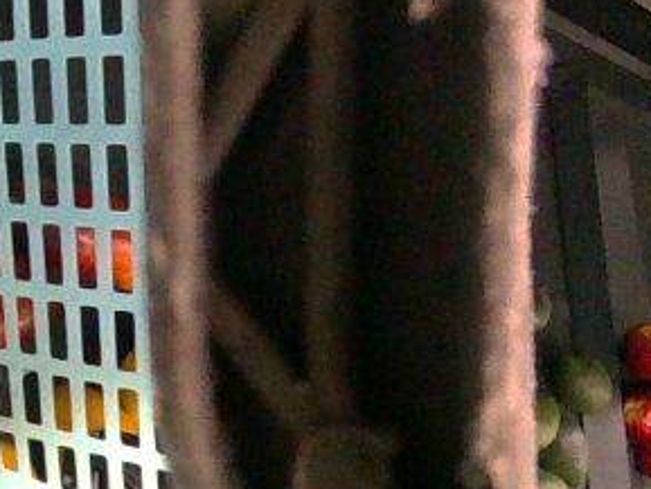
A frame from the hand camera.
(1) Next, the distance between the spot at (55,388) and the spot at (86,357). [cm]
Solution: 2.0 cm
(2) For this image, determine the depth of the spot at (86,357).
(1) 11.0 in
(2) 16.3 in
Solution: 1
